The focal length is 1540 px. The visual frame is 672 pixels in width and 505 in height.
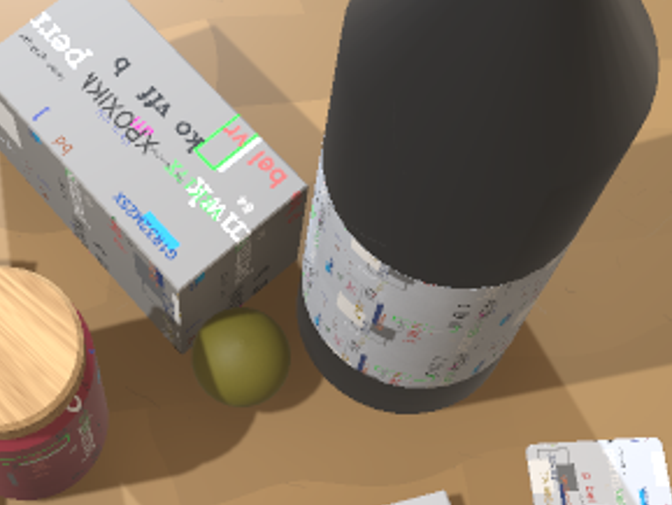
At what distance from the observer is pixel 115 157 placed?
0.579 m

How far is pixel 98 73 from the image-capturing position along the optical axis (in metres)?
0.591

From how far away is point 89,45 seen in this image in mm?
595

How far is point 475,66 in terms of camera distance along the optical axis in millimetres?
396

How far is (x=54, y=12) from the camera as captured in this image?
599mm

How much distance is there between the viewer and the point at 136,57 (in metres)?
0.594

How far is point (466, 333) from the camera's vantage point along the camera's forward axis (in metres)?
0.539
